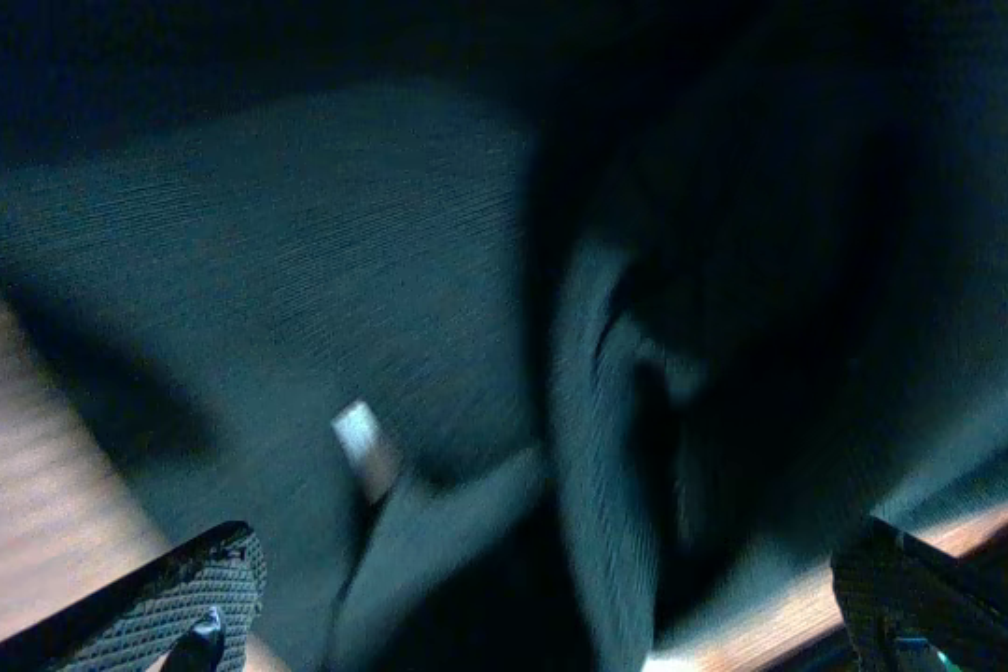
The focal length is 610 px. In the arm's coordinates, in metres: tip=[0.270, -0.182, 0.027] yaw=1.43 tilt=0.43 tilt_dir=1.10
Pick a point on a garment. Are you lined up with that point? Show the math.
Garment: at (697, 252)
Spot straight below the gripper: (476, 418)
Gap right in the picture: about 0.043 m
Gap up in the picture: about 0.030 m
Picture right, in the arm's axes = (cos(yaw), sin(yaw)) = (cos(1.43), sin(1.43)) = (0.140, 0.990)
Picture up, in the arm's axes = (-sin(yaw), cos(yaw)) = (-0.990, 0.140)
Move = gap right * picture right + gap up * picture up = 0.043 * (0.140, 0.990) + 0.030 * (-0.990, 0.140) = (-0.024, 0.047) m
New position = tip + move = (0.270, -0.182) + (-0.024, 0.047) = (0.246, -0.135) m
Length of the move = sqrt((-0.024)^2 + 0.047^2) = 0.053 m
Lined up (within 0.02 m)? 0.053 >= 0.02, so no
